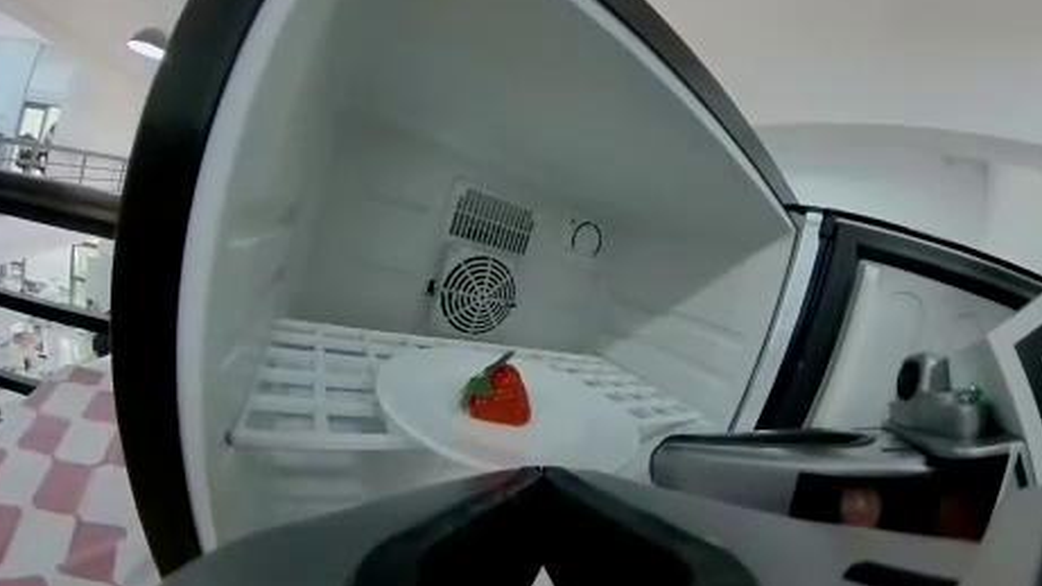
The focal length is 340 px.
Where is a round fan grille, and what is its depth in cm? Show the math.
Pixel: (480, 295)
Endpoints: (476, 256), (476, 333)
Size in pixels = 333 - 256 = 77 px
True size ~ 7.6 cm
Depth = focal length * true size / size in pixels = 340 * 7.6 / 77 = 33.6 cm
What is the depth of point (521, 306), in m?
0.37
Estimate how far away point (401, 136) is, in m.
0.26
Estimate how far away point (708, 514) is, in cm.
6.9
